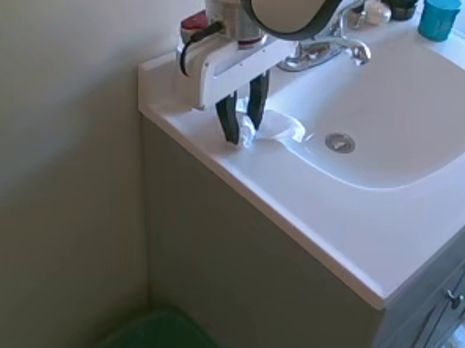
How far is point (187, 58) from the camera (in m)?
0.723
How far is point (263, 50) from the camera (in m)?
0.811
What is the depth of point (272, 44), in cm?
82.2
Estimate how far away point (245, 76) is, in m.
0.804
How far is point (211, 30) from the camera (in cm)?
73.4
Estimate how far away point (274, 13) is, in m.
0.608
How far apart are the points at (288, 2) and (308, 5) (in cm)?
2.0
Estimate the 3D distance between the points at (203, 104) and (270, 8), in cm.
19.6
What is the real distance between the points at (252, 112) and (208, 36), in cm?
18.4
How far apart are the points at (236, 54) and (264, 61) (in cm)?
6.1
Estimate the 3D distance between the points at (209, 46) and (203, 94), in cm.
5.9
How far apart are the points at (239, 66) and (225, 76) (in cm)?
2.6
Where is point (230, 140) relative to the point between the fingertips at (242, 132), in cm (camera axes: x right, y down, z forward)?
-1.5, 1.2, -2.5
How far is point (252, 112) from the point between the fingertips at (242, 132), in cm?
3.3
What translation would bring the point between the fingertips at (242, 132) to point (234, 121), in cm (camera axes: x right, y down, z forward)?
-0.7, -1.3, -4.9
